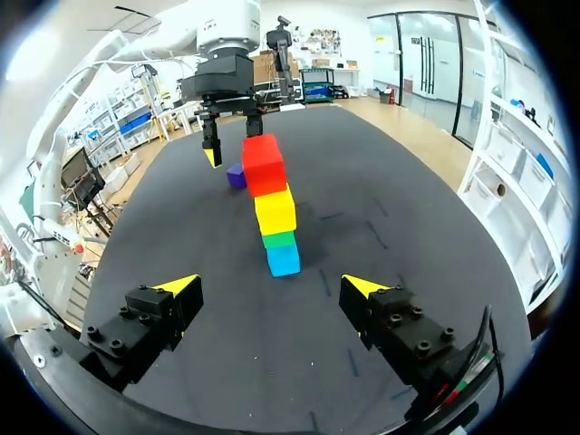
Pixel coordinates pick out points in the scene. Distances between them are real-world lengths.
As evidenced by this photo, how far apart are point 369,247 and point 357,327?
146mm

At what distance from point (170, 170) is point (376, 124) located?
2862mm

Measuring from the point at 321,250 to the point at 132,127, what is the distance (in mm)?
4812

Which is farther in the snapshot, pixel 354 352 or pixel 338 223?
pixel 338 223

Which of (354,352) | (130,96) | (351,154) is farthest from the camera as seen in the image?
(130,96)

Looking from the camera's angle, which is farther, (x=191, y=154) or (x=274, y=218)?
(x=191, y=154)

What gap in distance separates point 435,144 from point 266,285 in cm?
291.9

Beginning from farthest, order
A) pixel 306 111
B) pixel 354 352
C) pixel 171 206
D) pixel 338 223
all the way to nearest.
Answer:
pixel 306 111 > pixel 171 206 > pixel 338 223 > pixel 354 352

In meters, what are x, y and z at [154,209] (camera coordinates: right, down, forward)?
(-0.240, -0.002, 0.320)

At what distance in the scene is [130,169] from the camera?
7.775 ft

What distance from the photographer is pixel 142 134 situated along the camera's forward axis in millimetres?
3393

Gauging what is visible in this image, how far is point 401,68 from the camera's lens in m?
2.584

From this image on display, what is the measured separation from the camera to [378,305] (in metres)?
0.062

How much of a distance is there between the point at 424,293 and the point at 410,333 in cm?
16.1

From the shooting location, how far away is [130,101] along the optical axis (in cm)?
273.6

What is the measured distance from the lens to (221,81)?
0.614 ft

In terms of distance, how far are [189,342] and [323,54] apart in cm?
496.3

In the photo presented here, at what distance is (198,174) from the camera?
38.3 cm

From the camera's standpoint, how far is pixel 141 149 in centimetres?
331.4

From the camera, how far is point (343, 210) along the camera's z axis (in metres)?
0.254

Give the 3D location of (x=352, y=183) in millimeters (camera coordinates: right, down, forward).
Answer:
(123, -44, 292)

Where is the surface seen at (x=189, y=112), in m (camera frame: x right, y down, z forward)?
(-1.567, -1.759, 2.858)

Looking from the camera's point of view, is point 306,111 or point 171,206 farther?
point 306,111
